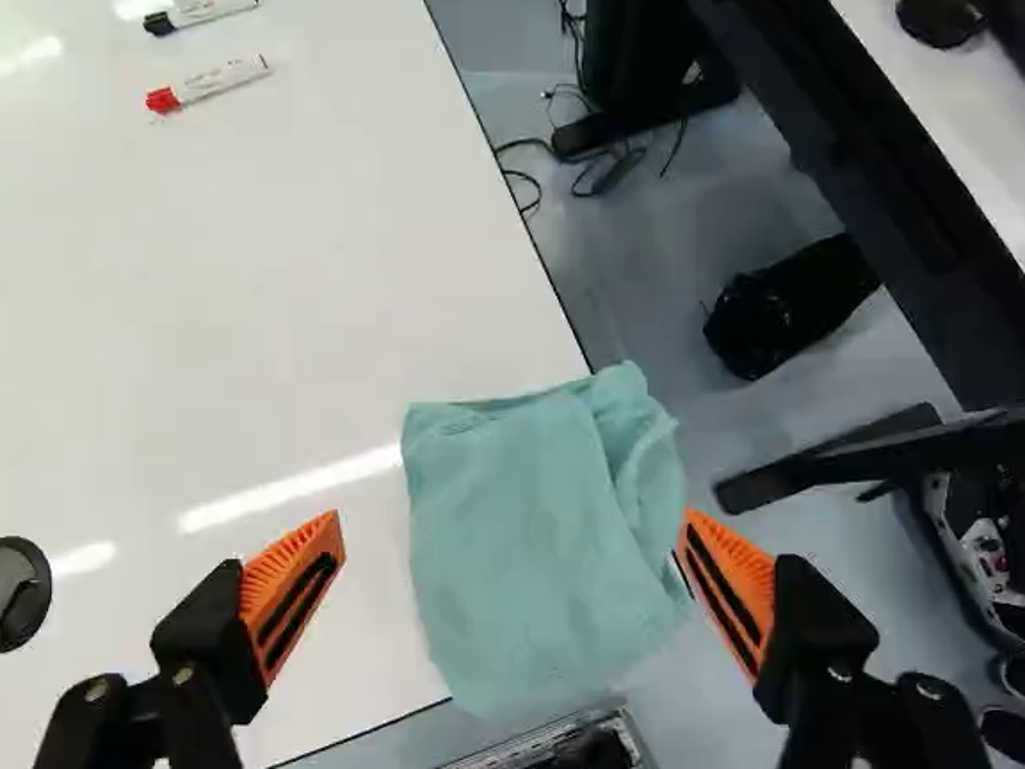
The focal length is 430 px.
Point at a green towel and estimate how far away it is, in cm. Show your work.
Location: (547, 497)
Edges: (524, 397), (579, 692)
Span in the image = √((579 − 524)² + (692 − 397)²) = 300 px
Physical span ≈ 18.3 cm
Distance from the camera = focal length × physical span ÷ span in the image = 430 × 18.3 ÷ 300 = 26.2 cm
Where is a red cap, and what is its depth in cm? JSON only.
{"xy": [162, 102], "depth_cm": 39.7}
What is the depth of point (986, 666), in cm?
96.1
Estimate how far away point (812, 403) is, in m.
1.107
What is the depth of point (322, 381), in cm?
34.9
